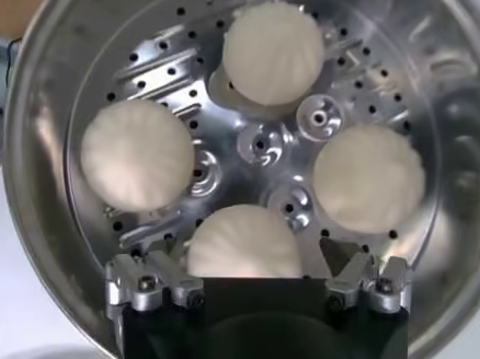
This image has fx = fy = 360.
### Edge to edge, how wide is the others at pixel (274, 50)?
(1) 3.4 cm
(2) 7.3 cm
(2) 7.3 cm

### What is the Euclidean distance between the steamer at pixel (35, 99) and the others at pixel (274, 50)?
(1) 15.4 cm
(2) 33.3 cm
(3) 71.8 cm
(1) 15.4 cm

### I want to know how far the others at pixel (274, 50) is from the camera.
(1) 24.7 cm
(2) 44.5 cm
(1) 24.7 cm

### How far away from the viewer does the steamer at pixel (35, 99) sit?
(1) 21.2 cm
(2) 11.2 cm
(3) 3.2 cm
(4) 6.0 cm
(1) 21.2 cm

